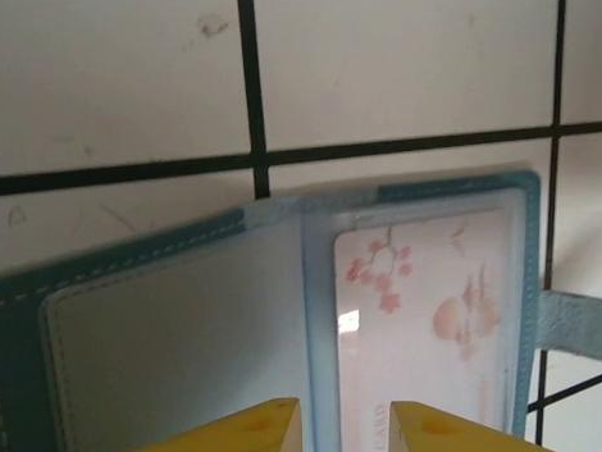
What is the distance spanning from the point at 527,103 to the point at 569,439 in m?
0.136

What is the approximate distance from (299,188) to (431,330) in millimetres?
55

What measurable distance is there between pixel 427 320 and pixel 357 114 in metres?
0.059

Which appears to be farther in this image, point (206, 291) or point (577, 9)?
point (577, 9)

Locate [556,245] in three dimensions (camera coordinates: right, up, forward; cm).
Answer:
(8.8, -0.7, 16.8)

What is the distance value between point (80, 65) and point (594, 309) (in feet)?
0.520

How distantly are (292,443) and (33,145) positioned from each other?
3.00 inches

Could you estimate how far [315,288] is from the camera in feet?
0.419

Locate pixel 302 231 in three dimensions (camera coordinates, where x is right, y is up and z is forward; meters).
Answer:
(0.001, -0.001, 0.126)

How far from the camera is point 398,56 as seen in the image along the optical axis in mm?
132

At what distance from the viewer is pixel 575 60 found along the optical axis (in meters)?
0.156

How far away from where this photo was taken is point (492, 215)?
0.472 feet

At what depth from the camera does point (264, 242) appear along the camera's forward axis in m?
0.120

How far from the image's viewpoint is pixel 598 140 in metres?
0.167

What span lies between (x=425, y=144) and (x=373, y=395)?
2.77 inches

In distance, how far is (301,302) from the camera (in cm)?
12.5

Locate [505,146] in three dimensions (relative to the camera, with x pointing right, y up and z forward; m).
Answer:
(0.063, 0.024, 0.151)

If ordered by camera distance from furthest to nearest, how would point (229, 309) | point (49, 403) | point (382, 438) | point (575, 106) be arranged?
point (575, 106), point (382, 438), point (229, 309), point (49, 403)

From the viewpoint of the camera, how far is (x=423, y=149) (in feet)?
0.459

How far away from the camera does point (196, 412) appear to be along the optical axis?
0.367 ft

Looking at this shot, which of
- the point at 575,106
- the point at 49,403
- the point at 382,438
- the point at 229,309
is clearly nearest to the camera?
the point at 49,403

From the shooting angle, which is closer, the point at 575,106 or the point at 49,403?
the point at 49,403

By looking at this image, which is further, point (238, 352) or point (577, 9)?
point (577, 9)
